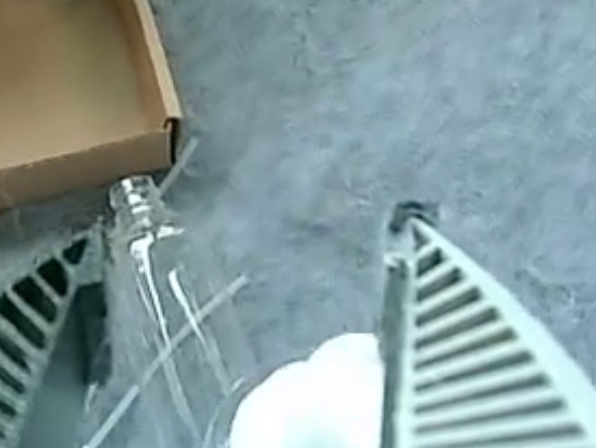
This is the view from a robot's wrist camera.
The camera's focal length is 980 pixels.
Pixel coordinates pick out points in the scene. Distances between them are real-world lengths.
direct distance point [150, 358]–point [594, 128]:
8in
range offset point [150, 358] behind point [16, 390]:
11in
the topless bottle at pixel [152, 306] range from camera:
15in
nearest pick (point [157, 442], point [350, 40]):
point [157, 442]
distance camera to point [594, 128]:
17in
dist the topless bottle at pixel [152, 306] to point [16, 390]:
11in
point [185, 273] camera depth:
15in
